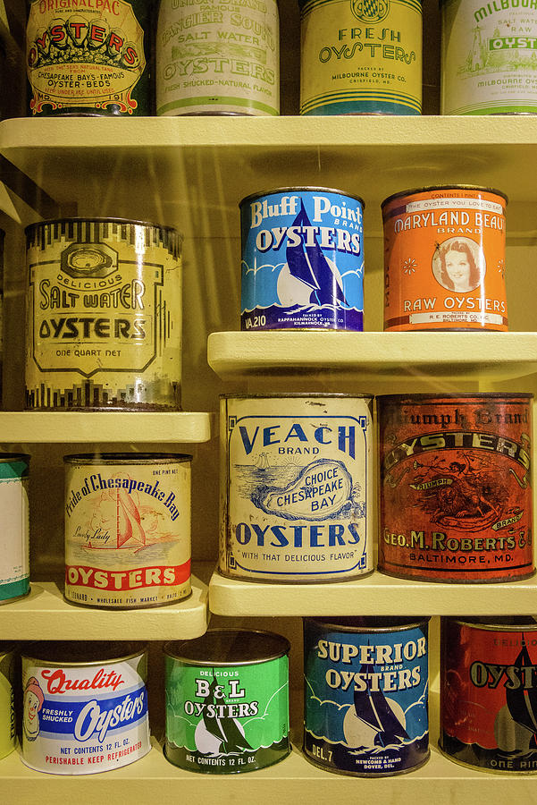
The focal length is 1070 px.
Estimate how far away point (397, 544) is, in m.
0.717
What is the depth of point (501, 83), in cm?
72.0
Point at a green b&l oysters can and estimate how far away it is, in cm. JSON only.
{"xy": [227, 700], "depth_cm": 69.9}
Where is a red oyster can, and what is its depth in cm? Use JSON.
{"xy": [456, 487], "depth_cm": 69.8}
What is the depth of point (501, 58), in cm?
72.0
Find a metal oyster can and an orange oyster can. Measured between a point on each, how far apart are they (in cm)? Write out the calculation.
Metal oyster can: pixel (103, 315), depth ~ 69.2 cm
Orange oyster can: pixel (446, 259), depth ~ 69.8 cm
Offset in the image plane ~ 22.6 cm
Depth offset = 69.8 - 69.2 = 0.6 cm
Distance = sqrt(offset in the image plane**2 + depth offset**2) = sqrt(22.6**2 + 0.6**2) = 22.6 cm
